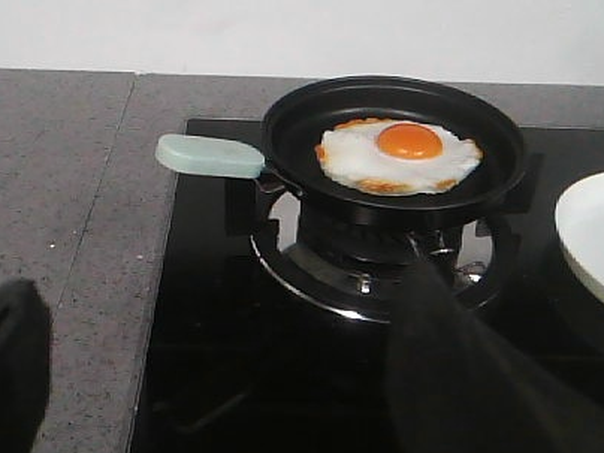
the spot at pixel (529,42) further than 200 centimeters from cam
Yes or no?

no

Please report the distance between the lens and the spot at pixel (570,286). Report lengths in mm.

497 millimeters

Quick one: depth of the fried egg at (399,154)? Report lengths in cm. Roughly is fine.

48 centimeters

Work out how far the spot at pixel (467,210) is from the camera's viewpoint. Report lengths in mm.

418 millimeters

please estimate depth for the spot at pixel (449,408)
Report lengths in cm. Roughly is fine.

11 centimeters

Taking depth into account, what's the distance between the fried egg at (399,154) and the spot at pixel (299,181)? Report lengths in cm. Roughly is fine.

8 centimeters

